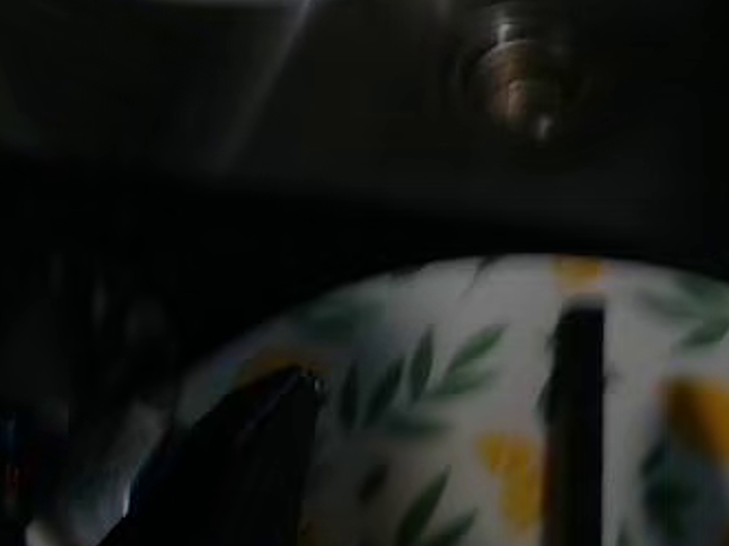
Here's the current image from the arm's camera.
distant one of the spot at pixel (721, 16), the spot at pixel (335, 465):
The spot at pixel (721, 16).
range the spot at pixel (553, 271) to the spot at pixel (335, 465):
2.2 in.
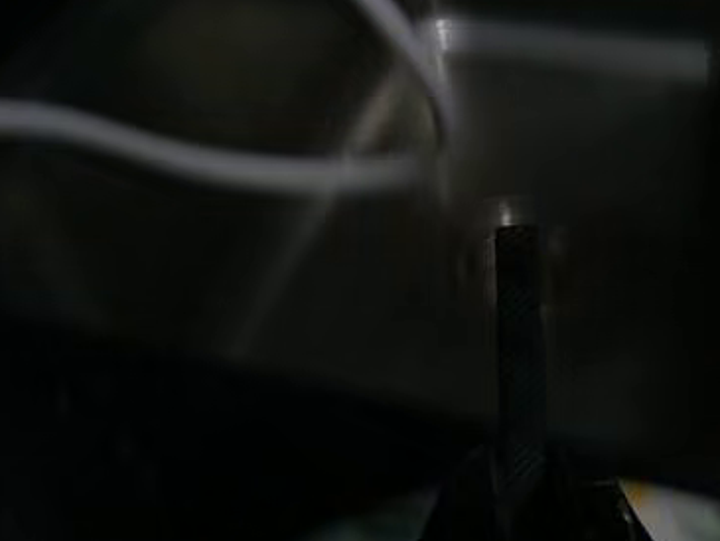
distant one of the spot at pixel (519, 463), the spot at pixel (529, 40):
The spot at pixel (529, 40).
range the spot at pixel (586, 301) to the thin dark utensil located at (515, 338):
15.3 in.
